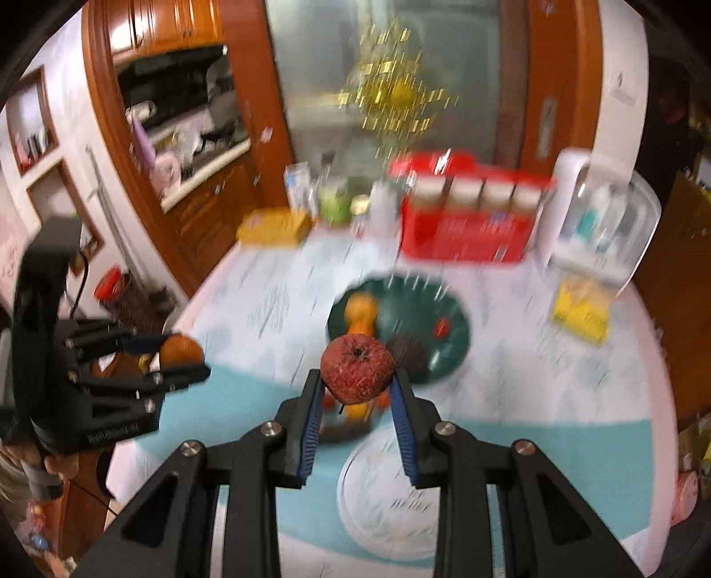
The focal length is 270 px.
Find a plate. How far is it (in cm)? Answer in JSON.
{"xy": [453, 320], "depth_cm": 44.2}
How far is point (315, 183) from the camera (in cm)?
63.0
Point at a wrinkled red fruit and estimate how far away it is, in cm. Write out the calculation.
Position in the image: (358, 368)
Endpoints: (335, 339), (377, 395)
Size in pixels = √((377 - 335)² + (395 - 339)²) = 70 px
Actual size ≈ 2.9 cm
Depth = focal length · actual size / size in pixels = 270 · 2.9 / 70 = 11.2 cm
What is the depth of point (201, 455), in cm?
6.1
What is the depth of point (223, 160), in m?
1.36
